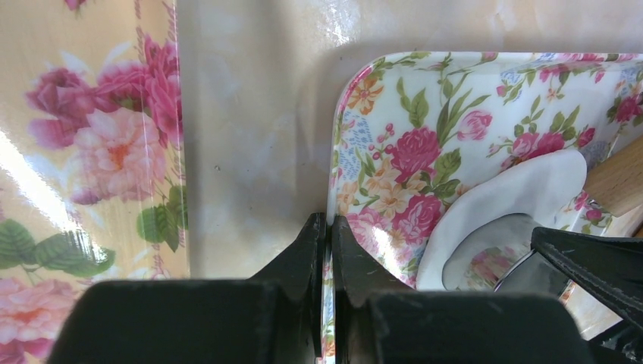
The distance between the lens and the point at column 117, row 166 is 4.2 inches.
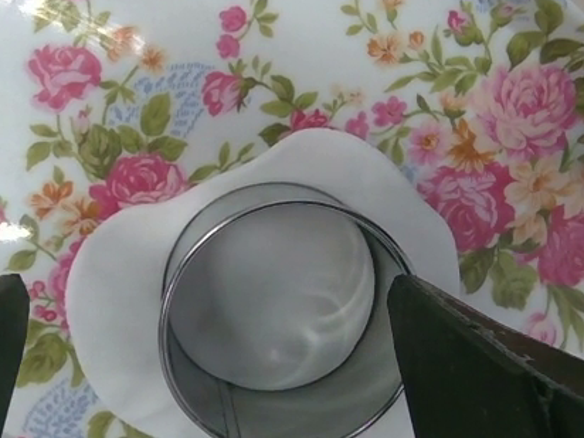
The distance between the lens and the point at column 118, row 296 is 7.0 inches.
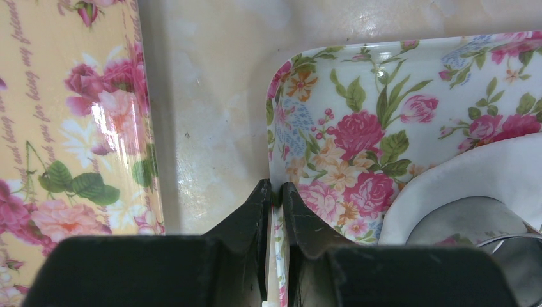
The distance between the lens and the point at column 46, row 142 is 5.1 inches.
